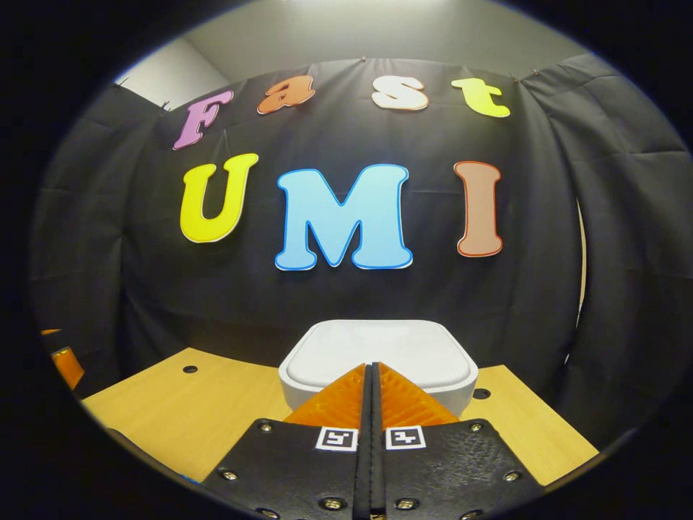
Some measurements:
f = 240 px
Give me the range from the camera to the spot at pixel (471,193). 53.3 centimeters
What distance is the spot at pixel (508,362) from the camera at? 55.8 centimeters
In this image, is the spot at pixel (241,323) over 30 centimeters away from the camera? Yes
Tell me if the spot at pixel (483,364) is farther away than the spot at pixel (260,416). Yes
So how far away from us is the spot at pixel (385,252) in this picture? 54.8 centimeters
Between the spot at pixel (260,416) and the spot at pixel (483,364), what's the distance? 68.7 centimeters
